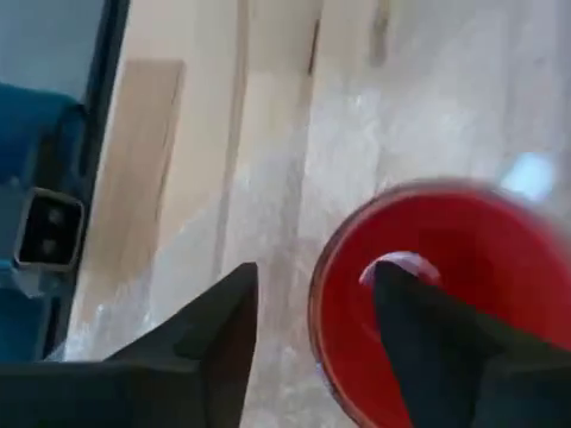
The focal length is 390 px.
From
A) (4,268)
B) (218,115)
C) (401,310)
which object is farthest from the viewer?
(218,115)

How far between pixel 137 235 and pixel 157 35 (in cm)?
14.1

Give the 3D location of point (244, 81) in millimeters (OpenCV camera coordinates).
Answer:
(-27, -87, 252)

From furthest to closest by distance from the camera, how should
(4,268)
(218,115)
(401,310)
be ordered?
(218,115) → (4,268) → (401,310)

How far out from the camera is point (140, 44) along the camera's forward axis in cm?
26.8

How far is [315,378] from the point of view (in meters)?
0.21

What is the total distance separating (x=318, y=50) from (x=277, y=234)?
0.400 ft

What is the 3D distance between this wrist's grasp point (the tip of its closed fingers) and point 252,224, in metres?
0.13

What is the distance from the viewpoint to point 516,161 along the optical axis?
0.22 m

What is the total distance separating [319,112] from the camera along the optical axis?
241 mm

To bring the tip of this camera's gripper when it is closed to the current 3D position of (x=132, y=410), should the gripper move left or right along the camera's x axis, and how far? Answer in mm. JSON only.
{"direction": "left", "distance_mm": 24}

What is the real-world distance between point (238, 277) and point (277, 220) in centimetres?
14.3

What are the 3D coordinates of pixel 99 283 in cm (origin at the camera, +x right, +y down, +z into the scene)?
(-11.8, 4.4, 24.2)

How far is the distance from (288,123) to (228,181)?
5.2 cm

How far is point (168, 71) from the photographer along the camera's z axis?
0.26 metres

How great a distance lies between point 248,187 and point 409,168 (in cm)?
9.8

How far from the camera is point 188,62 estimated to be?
10.25 inches

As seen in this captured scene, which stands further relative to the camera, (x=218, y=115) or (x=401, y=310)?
(x=218, y=115)

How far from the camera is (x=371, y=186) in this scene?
22.8 cm

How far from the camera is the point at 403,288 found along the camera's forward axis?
87mm

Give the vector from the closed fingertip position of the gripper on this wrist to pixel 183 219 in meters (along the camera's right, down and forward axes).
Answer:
(-0.074, -0.016, 0.133)

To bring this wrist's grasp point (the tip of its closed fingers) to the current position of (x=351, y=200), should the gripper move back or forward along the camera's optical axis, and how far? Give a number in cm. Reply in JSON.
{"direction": "forward", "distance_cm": 11.9}

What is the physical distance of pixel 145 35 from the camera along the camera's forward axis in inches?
10.58

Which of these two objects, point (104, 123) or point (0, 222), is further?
point (104, 123)

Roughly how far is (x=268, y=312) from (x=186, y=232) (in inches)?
2.79

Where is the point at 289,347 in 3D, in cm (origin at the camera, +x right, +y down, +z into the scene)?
(0.2, 7.6, 21.9)
